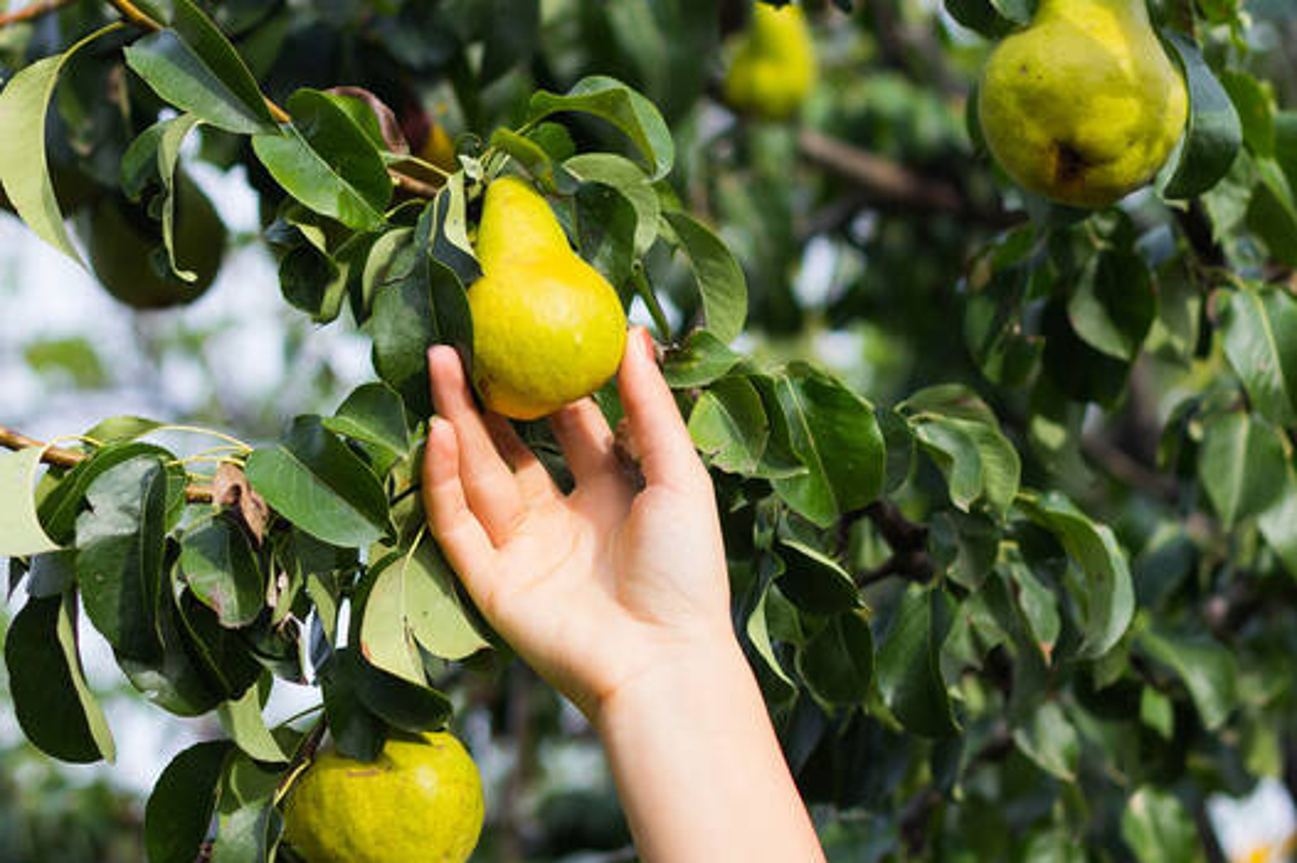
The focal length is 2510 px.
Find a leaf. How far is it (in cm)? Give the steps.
Location: (124, 556)
Edge pixels: (124, 657), (129, 459)
Size in the image = √((129 − 124)² + (657 − 459)²) = 198 px
Physical size ≈ 8.3 cm
Depth = focal length × physical size / size in the image = 2510 × 8.3 / 198 = 105.2 cm
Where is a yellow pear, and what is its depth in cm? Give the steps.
Location: (538, 309)
Edge pixels: (511, 178), (558, 408)
Size in the image = √((558 − 511)² + (408 − 178)²) = 235 px
Physical size ≈ 10.0 cm
Depth = focal length × physical size / size in the image = 2510 × 10.0 / 235 = 106.8 cm
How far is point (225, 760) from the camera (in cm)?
113.9
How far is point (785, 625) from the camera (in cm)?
120.0
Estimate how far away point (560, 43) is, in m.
1.58
